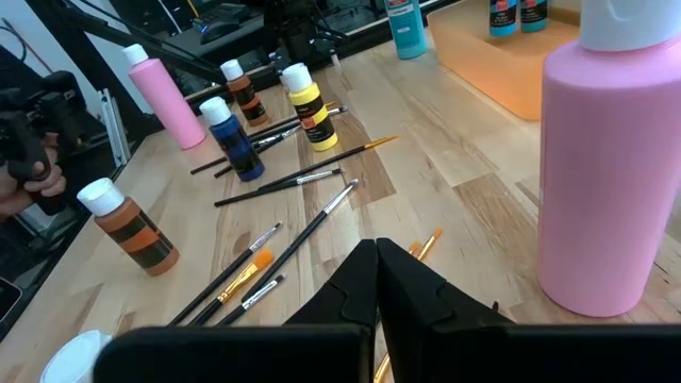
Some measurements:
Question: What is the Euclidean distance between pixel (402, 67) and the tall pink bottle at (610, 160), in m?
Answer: Somewhere around 0.454 meters.

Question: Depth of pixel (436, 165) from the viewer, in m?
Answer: The camera is 0.328 meters from pixel (436, 165).

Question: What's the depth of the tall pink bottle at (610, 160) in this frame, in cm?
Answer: It's roughly 12.8 centimeters from the lens.

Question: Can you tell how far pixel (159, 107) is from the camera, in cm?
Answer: About 52.4 centimeters.

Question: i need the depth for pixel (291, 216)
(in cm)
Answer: Its depth is about 33.9 centimeters.

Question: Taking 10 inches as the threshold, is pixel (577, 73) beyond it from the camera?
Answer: no

